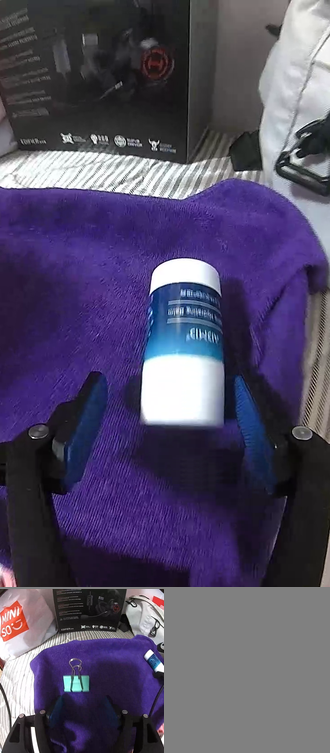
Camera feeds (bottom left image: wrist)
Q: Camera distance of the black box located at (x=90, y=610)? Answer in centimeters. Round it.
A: roughly 18 cm
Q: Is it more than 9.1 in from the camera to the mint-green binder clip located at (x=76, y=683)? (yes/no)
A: no
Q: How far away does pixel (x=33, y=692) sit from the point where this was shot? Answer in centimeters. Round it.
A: roughly 13 cm
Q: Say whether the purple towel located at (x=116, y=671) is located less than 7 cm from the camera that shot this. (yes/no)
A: no
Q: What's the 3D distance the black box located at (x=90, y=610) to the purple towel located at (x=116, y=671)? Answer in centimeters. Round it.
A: roughly 19 cm
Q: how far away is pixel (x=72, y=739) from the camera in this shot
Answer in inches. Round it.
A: roughly 3 in
